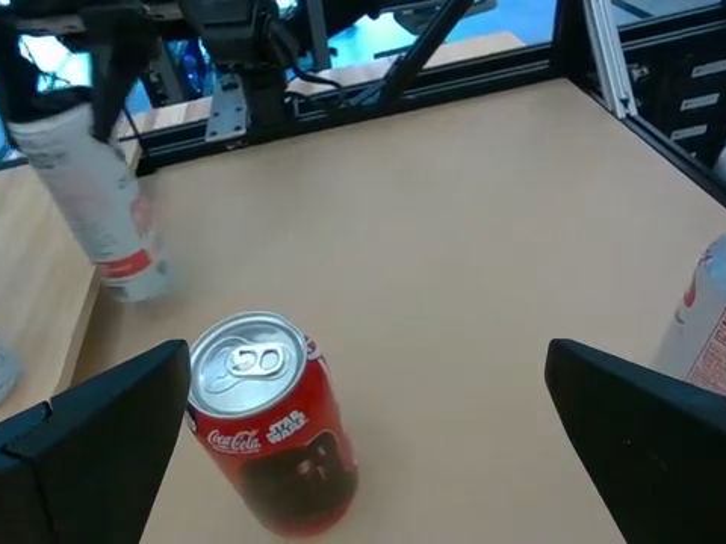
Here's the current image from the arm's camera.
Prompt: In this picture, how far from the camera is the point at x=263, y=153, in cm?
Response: 61.9 cm.

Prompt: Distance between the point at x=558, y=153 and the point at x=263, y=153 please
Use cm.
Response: 34.3 cm.

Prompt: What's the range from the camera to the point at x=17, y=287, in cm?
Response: 39.4 cm.

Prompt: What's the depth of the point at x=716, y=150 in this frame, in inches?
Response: 30.2 in.

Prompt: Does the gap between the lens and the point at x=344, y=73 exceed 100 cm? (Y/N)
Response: N.

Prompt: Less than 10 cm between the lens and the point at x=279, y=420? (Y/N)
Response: N.

